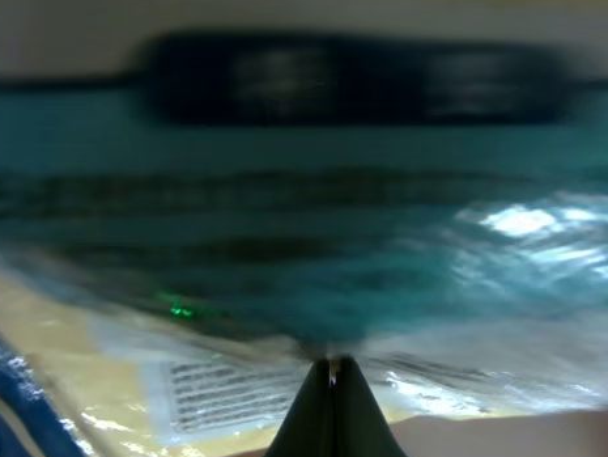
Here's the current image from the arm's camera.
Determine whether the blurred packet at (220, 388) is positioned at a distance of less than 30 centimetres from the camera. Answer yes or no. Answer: yes
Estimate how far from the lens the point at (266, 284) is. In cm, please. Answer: 9.8 centimetres
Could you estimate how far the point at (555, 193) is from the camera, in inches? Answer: 4.0 inches
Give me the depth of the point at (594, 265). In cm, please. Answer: 11.6 centimetres
